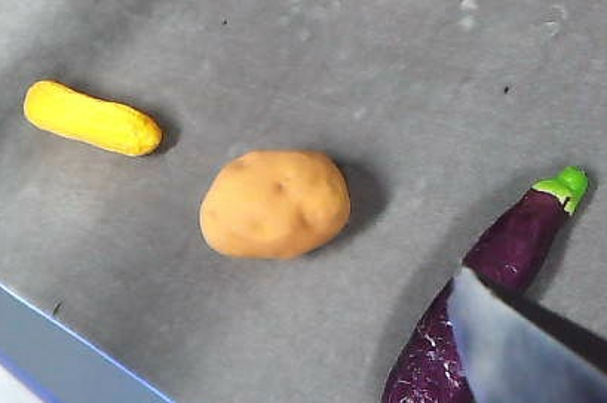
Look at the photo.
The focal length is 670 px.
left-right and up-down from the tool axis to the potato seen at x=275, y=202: 3.1 cm right, 8.6 cm down.
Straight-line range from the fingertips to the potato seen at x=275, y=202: 23.5 cm.
